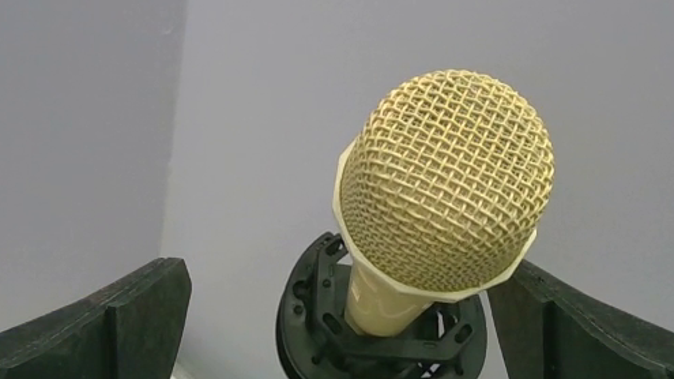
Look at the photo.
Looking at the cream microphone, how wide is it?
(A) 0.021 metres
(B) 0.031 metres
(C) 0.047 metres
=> C
